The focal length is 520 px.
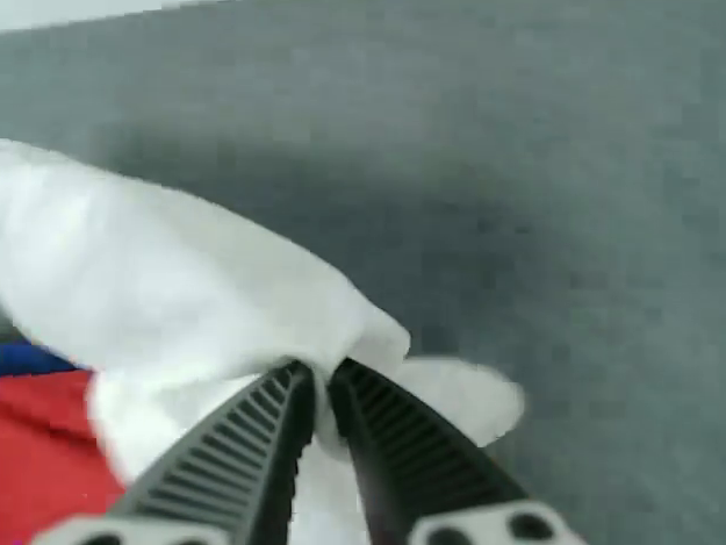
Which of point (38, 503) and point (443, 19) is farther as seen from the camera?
point (443, 19)

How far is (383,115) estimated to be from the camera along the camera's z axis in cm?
35.0

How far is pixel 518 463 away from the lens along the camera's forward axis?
300 millimetres

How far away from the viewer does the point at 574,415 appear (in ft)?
0.997

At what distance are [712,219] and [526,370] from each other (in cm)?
15.1

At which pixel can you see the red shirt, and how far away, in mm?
[41,463], 268 mm

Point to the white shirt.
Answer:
(192, 284)

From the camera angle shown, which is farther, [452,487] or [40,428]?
[40,428]

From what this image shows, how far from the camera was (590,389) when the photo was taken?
306 millimetres

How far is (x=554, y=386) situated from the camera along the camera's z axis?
308mm

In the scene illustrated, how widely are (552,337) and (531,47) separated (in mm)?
196

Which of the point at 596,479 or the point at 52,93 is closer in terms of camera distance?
the point at 596,479

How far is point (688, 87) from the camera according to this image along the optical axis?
0.345 meters

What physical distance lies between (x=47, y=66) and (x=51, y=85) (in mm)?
16

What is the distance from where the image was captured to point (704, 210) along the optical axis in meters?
0.327

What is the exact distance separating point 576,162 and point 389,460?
11.63 inches

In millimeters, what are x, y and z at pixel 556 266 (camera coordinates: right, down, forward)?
(119, -4, 322)

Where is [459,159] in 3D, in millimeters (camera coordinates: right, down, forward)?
(63, -73, 341)

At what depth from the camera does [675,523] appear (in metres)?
0.290
